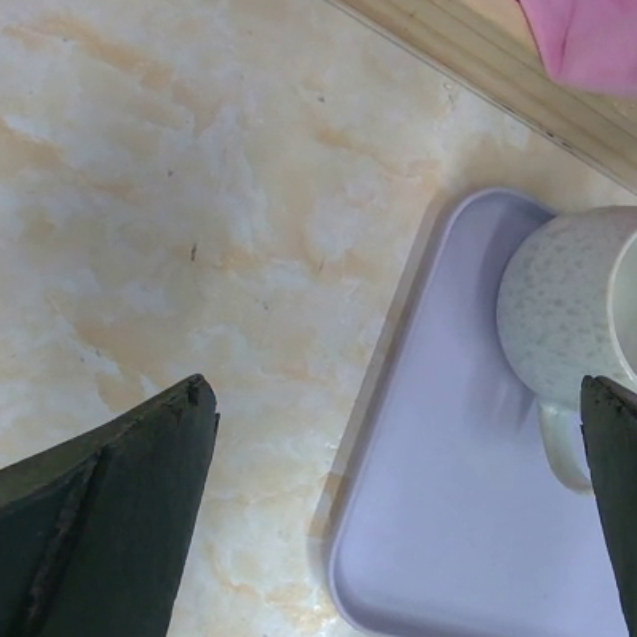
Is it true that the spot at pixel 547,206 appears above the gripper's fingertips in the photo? yes
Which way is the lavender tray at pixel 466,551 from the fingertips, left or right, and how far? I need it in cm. 3.5 cm to the right
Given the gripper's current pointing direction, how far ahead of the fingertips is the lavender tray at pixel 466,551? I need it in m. 0.027 m
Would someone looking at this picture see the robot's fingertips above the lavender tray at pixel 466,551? yes
